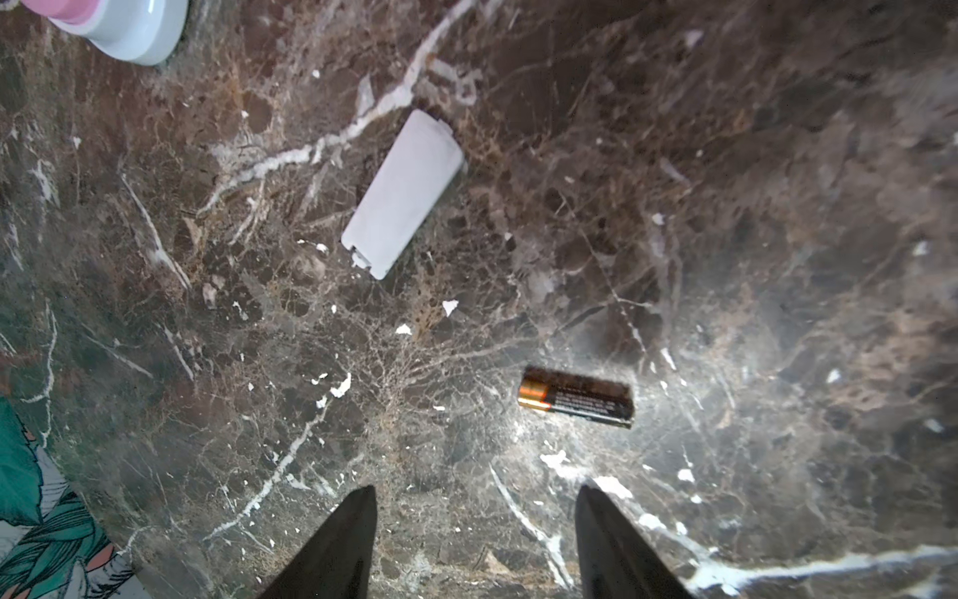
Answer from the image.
Reading the scene left to right like a line of text, which comes first, the battery at pixel (540, 396) or the marble at pixel (690, 233)?
The battery
If the arm must approach the marble at pixel (690, 233) from the side without crossing over the battery at pixel (540, 396) in the image, should it come from the right or left?
Right
